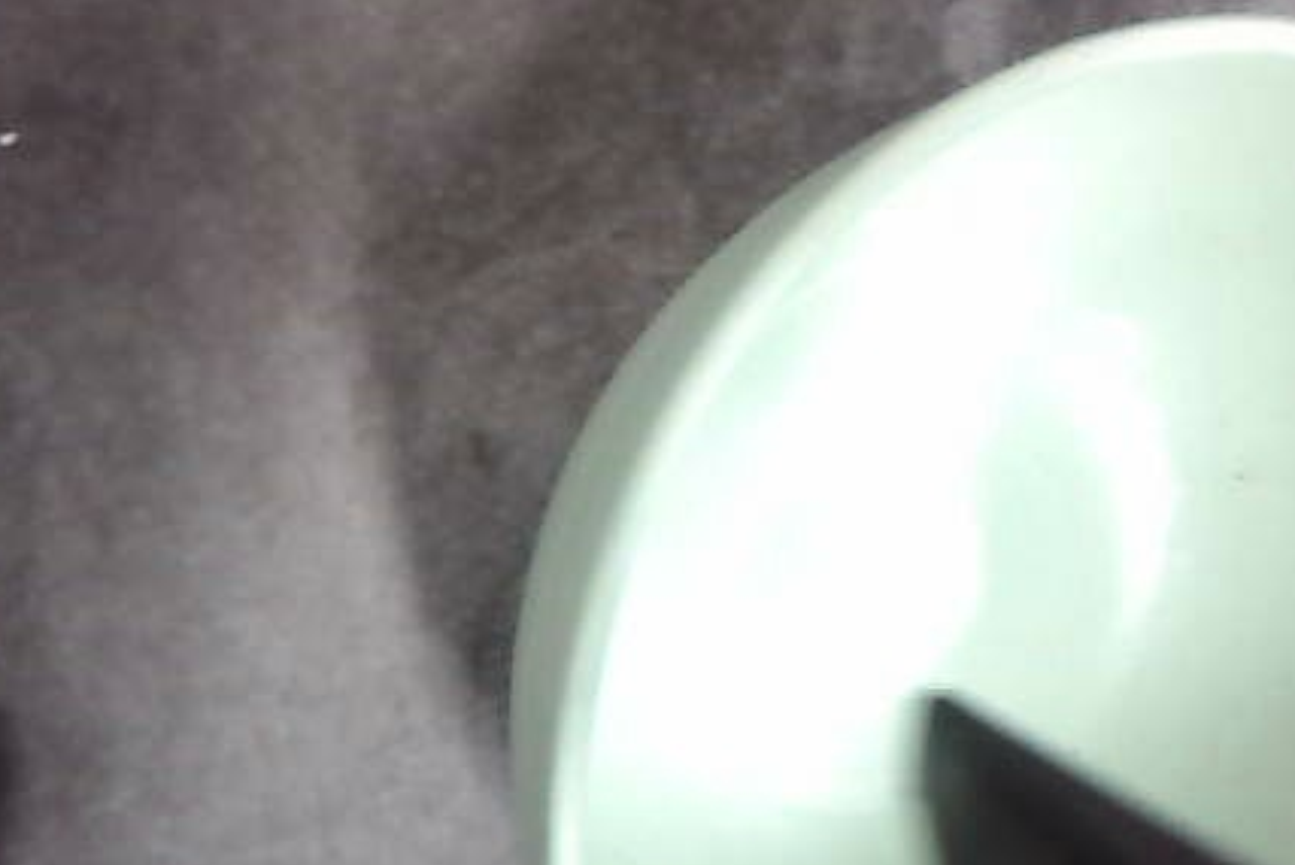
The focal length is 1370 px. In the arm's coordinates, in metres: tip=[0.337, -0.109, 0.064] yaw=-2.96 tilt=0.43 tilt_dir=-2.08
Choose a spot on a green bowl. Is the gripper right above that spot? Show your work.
Green bowl: pixel (1026, 420)
Spot straight below the gripper: (476, 736)
Offset right in the picture ≈ 0.083 m
Offset up in the picture ≈ 0.026 m
Picture right, in the arm's axes = (cos(yaw), sin(yaw)) = (cos(-2.96), sin(-2.96)) = (-0.984, -0.181)
Picture up, in the arm's axes = (-sin(yaw), cos(yaw)) = (0.181, -0.984)
Move = offset right × picture right + offset up × picture up = 0.083 × (-0.984, -0.181) + 0.026 × (0.181, -0.984) = (-0.077, -0.041) m
Goal = tip + move = (0.337, -0.109) + (-0.077, -0.041) = (0.260, -0.150) m
Length of the move = √((-0.077)² + (-0.041)²) = 0.087 m
Lined up (within 0.02 m)? 0.087 ≥ 0.02, so no
